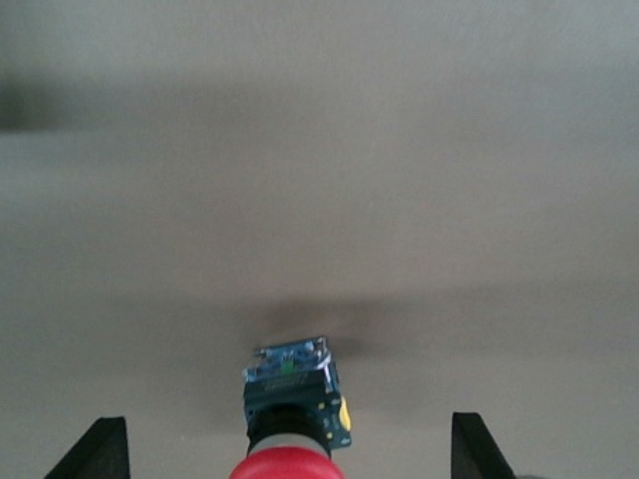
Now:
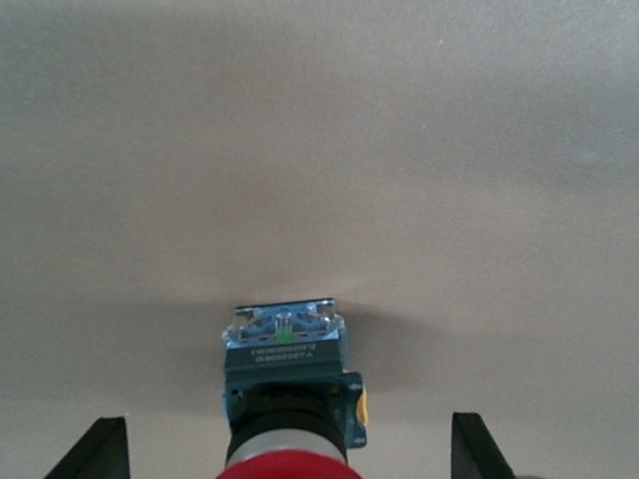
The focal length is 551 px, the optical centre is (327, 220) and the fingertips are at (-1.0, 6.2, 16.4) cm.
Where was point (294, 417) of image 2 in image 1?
[289, 425]
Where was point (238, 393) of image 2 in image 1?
[253, 413]
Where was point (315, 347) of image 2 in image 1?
[307, 376]
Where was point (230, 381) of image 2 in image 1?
[247, 405]
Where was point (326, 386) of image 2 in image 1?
[315, 403]
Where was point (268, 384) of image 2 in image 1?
[273, 405]
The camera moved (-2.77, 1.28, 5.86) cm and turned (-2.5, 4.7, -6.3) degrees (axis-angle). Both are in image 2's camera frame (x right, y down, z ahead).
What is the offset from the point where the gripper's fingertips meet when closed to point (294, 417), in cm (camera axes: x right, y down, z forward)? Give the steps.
In image 1: (289, 425)
Lens distortion: small
Without the rotation = (289, 425) rotated by (2.5, -4.7, 6.3) degrees = (223, 392)
Parallax in x = 223 - 294 = -71 px
Pixels from centre = 223 - 327 = -104 px
Depth = (focal length * move right - pixels from centre * move ahead) / parallax = (551 * (-2.77) - (-104) * 5.86) / (-71) = (-1526.27 - (-609.44)) / (-71) = -916.83 / (-71) = 12.9 cm
Right of the camera = (x - centre x) * depth / focal length = (294 - 327) * 12.9 / 551 = -0.8 cm
Down from the camera = (y - centre y) * depth / focal length = (417 - 220) * 12.9 / 551 = 4.6 cm
Offset = (right, down, depth) - fingertips = (-0.8, 4.6, 12.9) - (-1.0, 6.2, 16.4) = (0.2, -1.6, -3.5) cm
Between the fingers? no
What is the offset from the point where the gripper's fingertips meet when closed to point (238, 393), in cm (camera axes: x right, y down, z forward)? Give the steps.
In image 1: (253, 413)
Lens distortion: small
Without the rotation = (253, 413) rotated by (2.5, -4.7, 6.3) degrees = (188, 378)
Parallax in x = 188 - 238 = -50 px
Pixels from centre = 188 - 327 = -139 px
Depth = (focal length * move right - pixels from centre * move ahead) / parallax = (551 * (-2.77) - (-139) * 5.86) / (-50) = (-1526.27 - (-814.54)) / (-50) = -711.73 / (-50) = 14.2 cm
Right of the camera = (x - centre x) * depth / focal length = (238 - 327) * 14.2 / 551 = -2.3 cm
Down from the camera = (y - centre y) * depth / focal length = (393 - 220) * 14.2 / 551 = 4.5 cm
Offset = (right, down, depth) - fingertips = (-2.3, 4.5, 14.2) - (-1.0, 6.2, 16.4) = (-1.3, -1.7, -2.2) cm
Between the fingers? no
